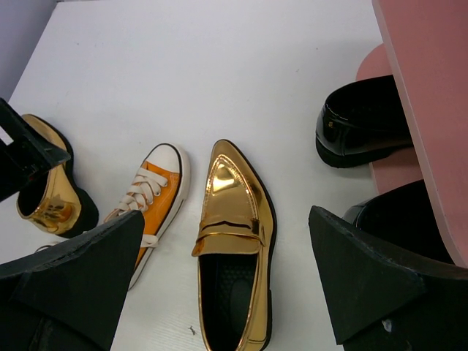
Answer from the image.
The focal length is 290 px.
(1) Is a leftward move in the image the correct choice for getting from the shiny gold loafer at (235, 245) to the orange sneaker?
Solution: yes
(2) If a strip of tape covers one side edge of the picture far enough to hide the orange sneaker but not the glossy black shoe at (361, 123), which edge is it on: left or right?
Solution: left
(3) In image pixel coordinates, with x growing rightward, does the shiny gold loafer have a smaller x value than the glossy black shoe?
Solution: yes
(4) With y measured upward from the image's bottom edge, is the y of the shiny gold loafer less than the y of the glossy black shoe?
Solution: yes
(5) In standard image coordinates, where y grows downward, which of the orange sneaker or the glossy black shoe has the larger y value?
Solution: the orange sneaker
